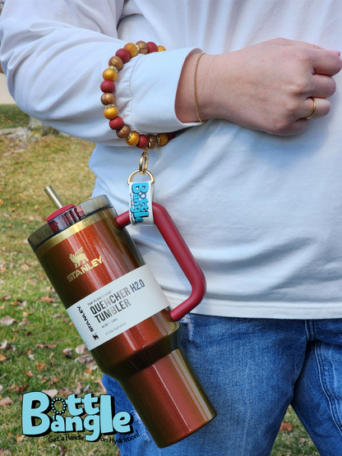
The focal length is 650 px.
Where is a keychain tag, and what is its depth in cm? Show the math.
Location: (141, 201)
Endpoints: (137, 172), (141, 223)
Apparent span = sqrt((141 - 137)^2 + (223 - 172)^2) = 51 px
True span: about 5.5 cm
Distance = focal length * true span / apparent span = 650 * 5.5 / 51 = 70.1 cm
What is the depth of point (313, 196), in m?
0.687
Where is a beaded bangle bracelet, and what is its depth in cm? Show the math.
Location: (111, 97)
Endpoints: (122, 48), (136, 146)
Apparent span = sqrt((136 - 122)^2 + (146 - 48)^2) = 99 px
True span: about 10.5 cm
Distance = focal length * true span / apparent span = 650 * 10.5 / 99 = 68.9 cm
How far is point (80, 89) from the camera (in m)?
0.695
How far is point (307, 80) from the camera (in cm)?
63.5
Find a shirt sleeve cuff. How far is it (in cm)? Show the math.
Location: (154, 92)
Endpoints: (141, 132), (166, 51)
Apparent span = sqrt((166 - 141)^2 + (132 - 51)^2) = 85 px
True span: about 8.8 cm
Distance = focal length * true span / apparent span = 650 * 8.8 / 85 = 67.3 cm
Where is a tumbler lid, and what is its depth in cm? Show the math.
Location: (67, 218)
Endpoints: (28, 241), (106, 196)
Apparent span = sqrt((106 - 28)^2 + (241 - 196)^2) = 90 px
True span: about 9.5 cm
Distance = focal length * true span / apparent span = 650 * 9.5 / 90 = 68.6 cm
